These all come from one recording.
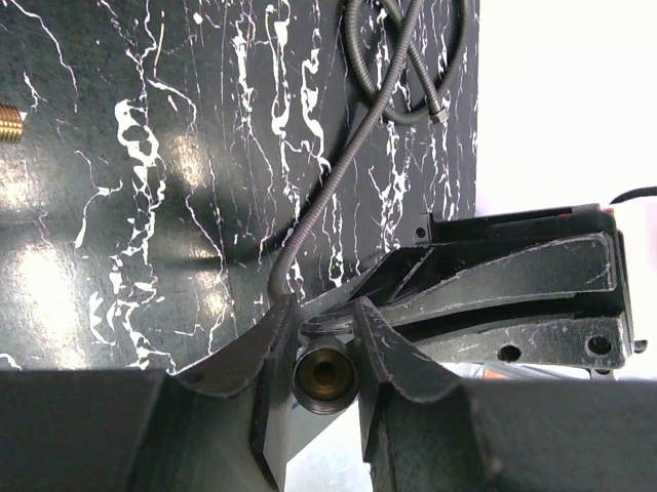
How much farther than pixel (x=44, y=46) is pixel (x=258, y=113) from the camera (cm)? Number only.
11.4
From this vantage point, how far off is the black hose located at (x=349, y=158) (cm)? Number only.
41.9
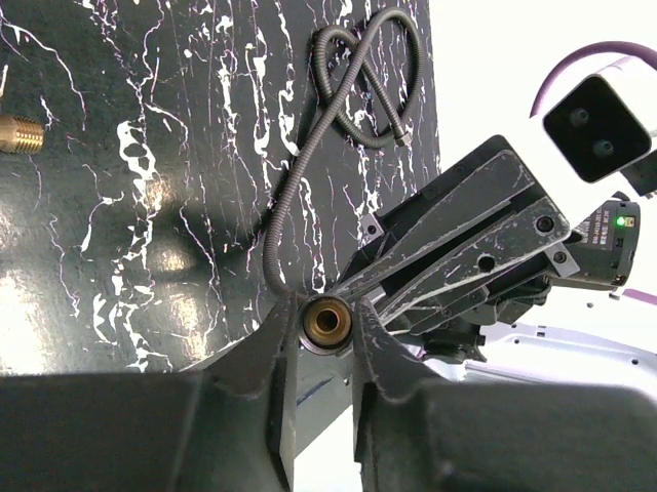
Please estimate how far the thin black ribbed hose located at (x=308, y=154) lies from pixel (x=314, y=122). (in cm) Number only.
4.2
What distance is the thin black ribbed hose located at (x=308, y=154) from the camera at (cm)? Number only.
44.2
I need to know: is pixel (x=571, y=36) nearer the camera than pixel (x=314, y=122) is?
no
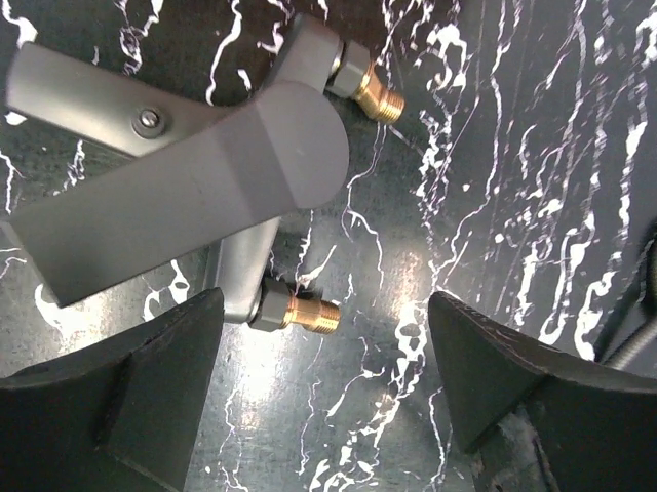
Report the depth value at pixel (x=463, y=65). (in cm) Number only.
27.4
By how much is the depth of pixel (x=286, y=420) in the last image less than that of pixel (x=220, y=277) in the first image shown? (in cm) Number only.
6.5
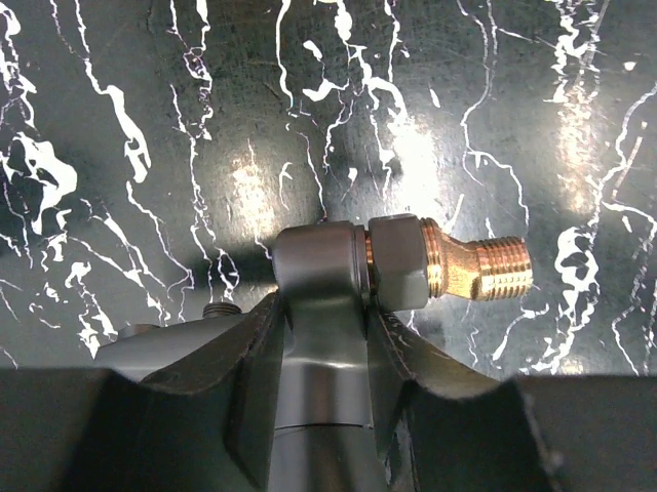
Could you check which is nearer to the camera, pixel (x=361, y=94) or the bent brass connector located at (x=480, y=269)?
bent brass connector located at (x=480, y=269)
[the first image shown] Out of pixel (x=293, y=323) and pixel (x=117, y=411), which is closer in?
pixel (x=117, y=411)
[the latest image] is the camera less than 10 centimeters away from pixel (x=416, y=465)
yes
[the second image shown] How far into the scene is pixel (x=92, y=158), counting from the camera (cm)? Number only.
27.3
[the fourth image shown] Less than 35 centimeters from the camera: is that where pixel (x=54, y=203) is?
yes
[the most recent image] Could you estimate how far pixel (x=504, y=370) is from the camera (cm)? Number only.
27.3
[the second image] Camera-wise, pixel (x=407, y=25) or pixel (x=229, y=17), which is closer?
pixel (x=229, y=17)
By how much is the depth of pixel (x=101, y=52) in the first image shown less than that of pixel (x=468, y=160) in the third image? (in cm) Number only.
4.3
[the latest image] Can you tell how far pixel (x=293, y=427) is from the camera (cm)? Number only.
13.9
